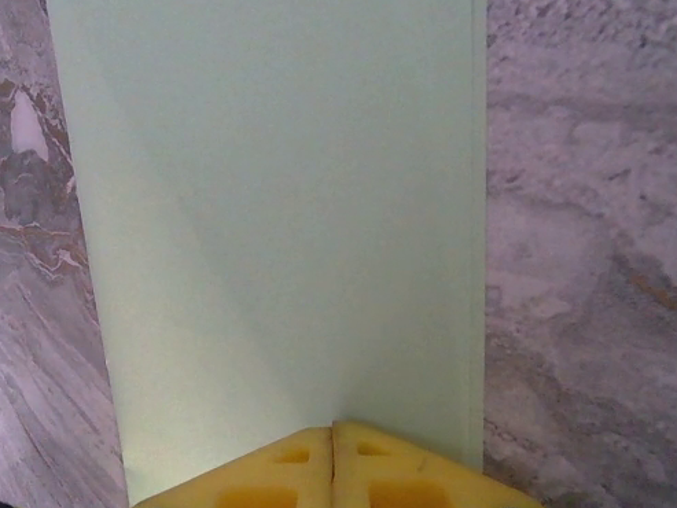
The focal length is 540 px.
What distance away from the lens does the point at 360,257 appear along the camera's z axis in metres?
0.083

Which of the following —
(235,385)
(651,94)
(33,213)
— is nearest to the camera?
(651,94)

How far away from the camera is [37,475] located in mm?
192

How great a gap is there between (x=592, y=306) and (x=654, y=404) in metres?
0.013

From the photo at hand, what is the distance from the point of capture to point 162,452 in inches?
5.16

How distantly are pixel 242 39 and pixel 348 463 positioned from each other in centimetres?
6.8

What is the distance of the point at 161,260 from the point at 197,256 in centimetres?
1.3

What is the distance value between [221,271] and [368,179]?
1.53 inches

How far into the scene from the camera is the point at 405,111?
0.074m

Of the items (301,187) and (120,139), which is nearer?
(301,187)

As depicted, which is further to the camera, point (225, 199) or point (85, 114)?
point (85, 114)

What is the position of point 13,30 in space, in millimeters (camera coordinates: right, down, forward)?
(-86, -59, 138)

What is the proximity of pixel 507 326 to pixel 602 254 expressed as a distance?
0.015 meters

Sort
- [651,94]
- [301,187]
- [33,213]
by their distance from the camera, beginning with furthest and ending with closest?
[33,213], [301,187], [651,94]

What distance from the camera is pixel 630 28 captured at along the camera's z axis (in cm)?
5.7

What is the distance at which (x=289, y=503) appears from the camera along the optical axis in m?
0.072

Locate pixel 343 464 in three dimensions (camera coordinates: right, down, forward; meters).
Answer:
(0.001, 0.030, 0.076)

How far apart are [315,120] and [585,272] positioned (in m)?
0.044

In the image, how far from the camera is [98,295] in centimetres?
13.7

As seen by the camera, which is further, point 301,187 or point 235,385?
point 235,385

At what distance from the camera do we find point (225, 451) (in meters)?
0.115

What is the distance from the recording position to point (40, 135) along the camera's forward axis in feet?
0.458

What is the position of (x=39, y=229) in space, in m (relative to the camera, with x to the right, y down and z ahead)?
(-0.086, -0.007, 0.151)
